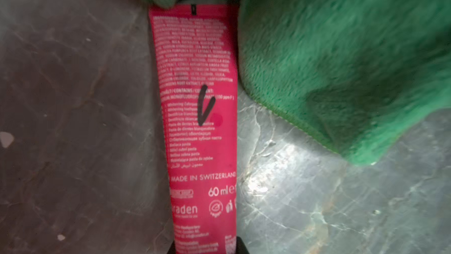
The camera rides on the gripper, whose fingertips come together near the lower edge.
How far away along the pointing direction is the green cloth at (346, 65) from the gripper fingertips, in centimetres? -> 0.8
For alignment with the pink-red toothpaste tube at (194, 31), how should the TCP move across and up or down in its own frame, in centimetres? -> left 0.6, then up 9.9
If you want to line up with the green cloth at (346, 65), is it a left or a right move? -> right
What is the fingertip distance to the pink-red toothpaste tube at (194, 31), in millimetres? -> 105
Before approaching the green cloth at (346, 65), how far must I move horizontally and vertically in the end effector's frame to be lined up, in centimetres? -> right 5.2, then up 8.6
